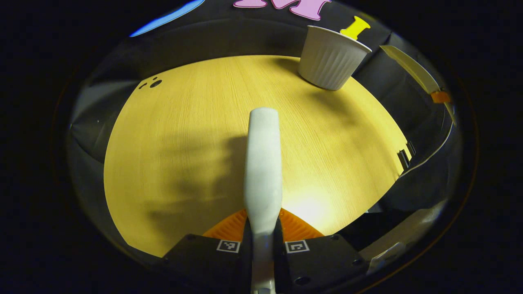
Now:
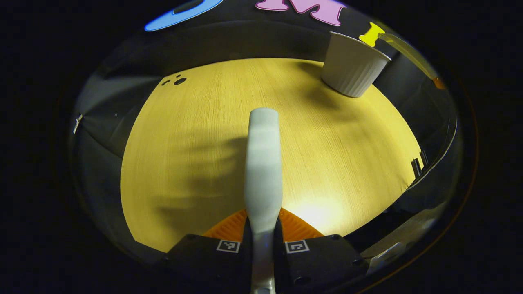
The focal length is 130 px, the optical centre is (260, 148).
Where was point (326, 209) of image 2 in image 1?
[305, 207]
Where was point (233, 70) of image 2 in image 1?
[207, 69]
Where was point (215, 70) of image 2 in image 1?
[190, 70]
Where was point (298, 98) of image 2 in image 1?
[273, 94]
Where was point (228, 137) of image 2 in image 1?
[198, 139]
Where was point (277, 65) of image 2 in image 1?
[253, 62]
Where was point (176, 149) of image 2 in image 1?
[152, 153]
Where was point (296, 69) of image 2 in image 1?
[271, 65]
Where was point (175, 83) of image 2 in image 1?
[151, 86]
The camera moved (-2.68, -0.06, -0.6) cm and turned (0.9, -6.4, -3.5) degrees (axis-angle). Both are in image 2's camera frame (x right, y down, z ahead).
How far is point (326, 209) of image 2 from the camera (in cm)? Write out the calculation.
Same point in image 1: (305, 207)
Lens distortion: too large to triangulate
Estimated depth ≈ 19.0 cm
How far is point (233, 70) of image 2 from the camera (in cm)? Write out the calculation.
Same point in image 1: (207, 69)
Lens distortion: too large to triangulate
Estimated depth ≈ 38.3 cm
